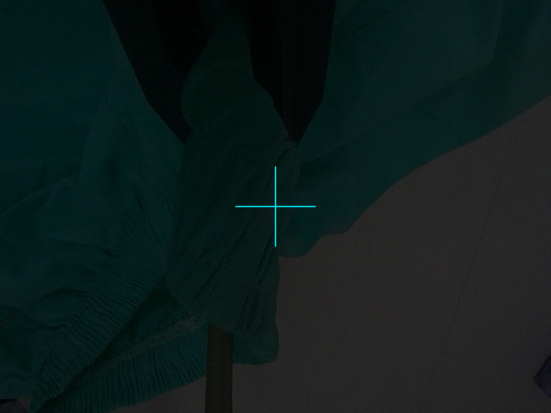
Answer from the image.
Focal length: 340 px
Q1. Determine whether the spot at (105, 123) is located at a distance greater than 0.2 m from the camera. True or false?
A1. false

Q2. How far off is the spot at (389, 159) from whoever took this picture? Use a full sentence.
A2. The distance from the camera to the spot at (389, 159) is 0.18 m.

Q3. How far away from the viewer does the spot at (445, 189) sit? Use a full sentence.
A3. In camera coordinates, the spot at (445, 189) has a depth of 0.24 m.

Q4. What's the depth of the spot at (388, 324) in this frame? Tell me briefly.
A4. The spot at (388, 324) is at a depth of 0.31 m.

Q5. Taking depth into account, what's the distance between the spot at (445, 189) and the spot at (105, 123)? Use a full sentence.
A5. Taking depth into account, the spot at (445, 189) and the spot at (105, 123) are 0.22 m apart.

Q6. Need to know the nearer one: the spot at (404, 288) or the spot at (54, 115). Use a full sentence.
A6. From the camera's viewpoint, the closer of the spot at (404, 288) and the spot at (54, 115) is the spot at (54, 115).

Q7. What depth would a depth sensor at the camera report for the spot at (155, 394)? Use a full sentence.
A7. The camera is separated from the spot at (155, 394) by 0.11 m.

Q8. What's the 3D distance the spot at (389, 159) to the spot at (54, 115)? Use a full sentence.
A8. The vector from the spot at (389, 159) to the spot at (54, 115) has a length of 0.15 m.

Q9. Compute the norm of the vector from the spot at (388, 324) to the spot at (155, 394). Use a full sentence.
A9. The spot at (155, 394) lies at a distance from the spot at (388, 324) of about 0.25 m.

